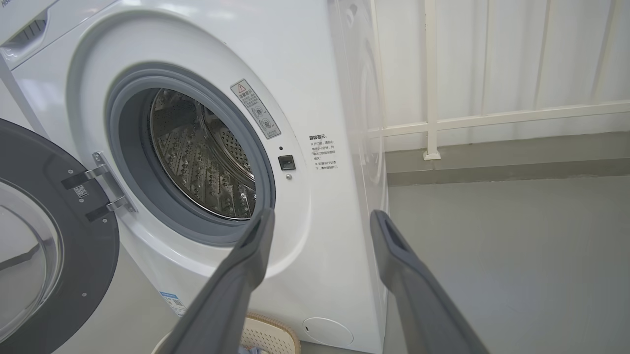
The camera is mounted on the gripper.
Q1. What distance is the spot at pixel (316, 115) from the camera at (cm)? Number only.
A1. 27.1

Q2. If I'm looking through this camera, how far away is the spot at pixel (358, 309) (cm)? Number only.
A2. 42.1

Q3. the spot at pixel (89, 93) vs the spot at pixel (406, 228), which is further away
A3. spot at pixel (406, 228)

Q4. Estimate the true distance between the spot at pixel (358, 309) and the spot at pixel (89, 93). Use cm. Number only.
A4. 58.5

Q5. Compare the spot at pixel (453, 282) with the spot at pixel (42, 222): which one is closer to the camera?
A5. spot at pixel (42, 222)

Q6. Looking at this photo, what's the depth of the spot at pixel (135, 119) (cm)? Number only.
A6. 42.5

